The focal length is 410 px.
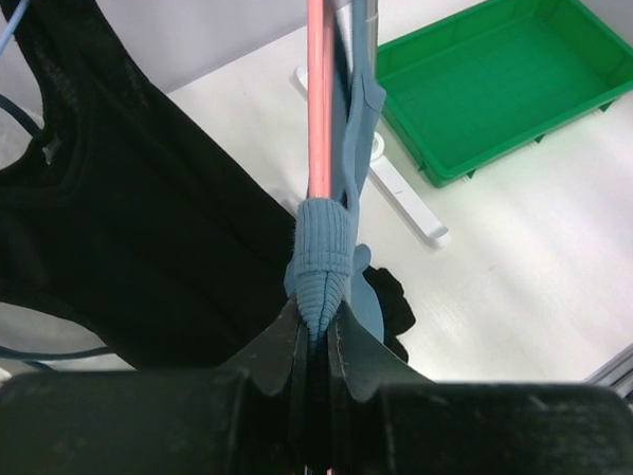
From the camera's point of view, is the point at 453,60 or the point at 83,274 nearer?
the point at 83,274

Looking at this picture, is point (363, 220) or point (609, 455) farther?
point (363, 220)

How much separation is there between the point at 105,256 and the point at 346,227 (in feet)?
0.863

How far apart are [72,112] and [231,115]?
394 millimetres

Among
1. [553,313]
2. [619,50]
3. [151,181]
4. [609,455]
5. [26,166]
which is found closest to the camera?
[609,455]

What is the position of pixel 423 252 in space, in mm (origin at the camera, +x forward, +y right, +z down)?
(573, 149, 21)

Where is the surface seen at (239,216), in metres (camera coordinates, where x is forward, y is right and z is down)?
(0.501, -0.093, -0.025)

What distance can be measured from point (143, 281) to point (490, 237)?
45.4 cm

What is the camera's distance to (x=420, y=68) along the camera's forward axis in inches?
27.39

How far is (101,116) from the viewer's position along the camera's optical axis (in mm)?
322

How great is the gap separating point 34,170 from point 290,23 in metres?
0.587

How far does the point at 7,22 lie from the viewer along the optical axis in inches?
10.65

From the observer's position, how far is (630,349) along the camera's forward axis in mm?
513

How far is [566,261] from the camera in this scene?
0.558m

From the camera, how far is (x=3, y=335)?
0.929 ft

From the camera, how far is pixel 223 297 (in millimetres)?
477

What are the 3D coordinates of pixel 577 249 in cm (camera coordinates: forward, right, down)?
(56.4, 35.9, 1.6)

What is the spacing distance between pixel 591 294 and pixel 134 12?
0.733 meters

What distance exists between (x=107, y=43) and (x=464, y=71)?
1.848ft

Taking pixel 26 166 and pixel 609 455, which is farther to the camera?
pixel 26 166

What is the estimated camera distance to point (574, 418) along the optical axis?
31 mm

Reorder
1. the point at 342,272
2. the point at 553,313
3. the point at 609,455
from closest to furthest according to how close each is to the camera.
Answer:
the point at 609,455 → the point at 342,272 → the point at 553,313

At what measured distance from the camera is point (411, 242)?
0.579 metres
